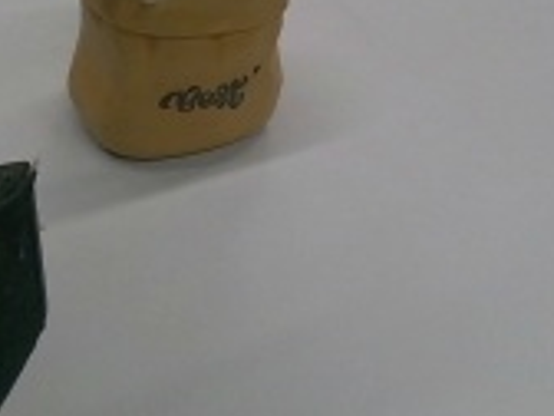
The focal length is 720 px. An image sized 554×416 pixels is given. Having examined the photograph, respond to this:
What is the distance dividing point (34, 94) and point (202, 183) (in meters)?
0.087

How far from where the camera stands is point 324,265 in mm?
258

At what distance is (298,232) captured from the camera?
0.875 ft

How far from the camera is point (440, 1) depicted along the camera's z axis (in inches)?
15.47

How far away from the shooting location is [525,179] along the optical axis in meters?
0.301

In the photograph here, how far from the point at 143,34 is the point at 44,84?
0.089m

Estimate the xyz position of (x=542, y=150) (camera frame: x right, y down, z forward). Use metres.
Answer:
(0.117, -0.026, 0.316)

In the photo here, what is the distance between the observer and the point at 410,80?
34.0 cm

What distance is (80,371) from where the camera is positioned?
0.722 feet

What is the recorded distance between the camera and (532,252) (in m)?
0.274

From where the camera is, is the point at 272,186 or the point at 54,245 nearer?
the point at 54,245

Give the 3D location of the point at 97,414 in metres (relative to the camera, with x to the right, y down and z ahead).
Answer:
(-0.052, 0.059, 0.212)

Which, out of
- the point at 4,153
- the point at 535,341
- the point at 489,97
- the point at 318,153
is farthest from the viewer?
the point at 489,97

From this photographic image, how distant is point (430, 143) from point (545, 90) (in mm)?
80

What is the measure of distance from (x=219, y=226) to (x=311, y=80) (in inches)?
3.95

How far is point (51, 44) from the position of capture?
0.325 m

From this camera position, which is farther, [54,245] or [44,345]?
[54,245]
